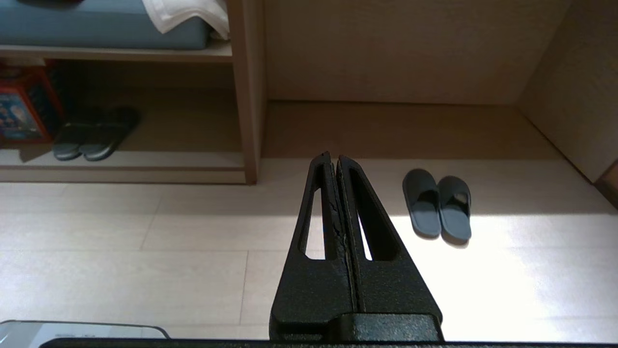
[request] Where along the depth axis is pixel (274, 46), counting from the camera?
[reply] The camera is 124 cm from pixel (274, 46).
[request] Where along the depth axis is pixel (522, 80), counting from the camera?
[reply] The camera is 135 cm from pixel (522, 80).
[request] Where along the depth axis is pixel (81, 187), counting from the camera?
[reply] The camera is 97 cm from pixel (81, 187).
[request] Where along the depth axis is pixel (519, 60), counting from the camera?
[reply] The camera is 129 cm from pixel (519, 60).
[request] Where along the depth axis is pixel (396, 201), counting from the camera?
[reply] The camera is 99 cm from pixel (396, 201).
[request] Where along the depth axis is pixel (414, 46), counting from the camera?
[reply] The camera is 125 cm from pixel (414, 46).
